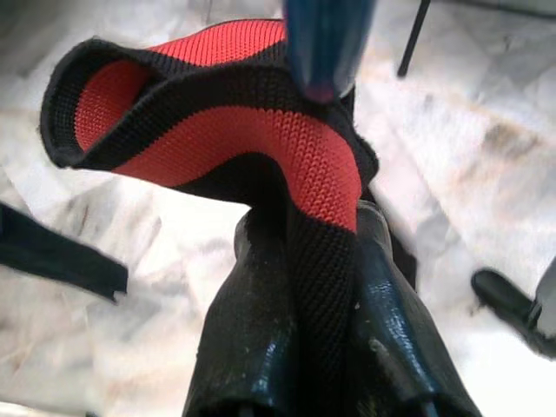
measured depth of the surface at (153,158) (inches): 2.7
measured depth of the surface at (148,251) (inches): 34.0
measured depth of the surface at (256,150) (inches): 2.6
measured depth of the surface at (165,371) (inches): 30.6
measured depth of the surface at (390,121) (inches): 34.1
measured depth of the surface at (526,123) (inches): 31.3
